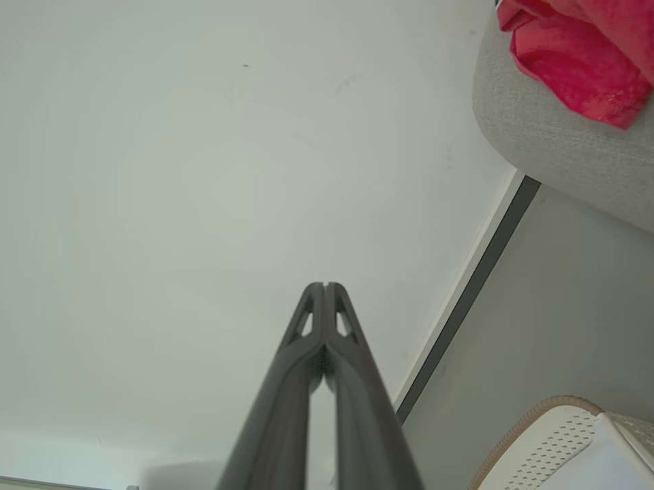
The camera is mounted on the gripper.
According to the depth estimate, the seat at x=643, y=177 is 187mm from the camera.
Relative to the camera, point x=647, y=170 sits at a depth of 183mm.
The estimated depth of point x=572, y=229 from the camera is 580mm.
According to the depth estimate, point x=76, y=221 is 627mm from the camera.
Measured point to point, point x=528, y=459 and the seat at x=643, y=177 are 425mm apart.
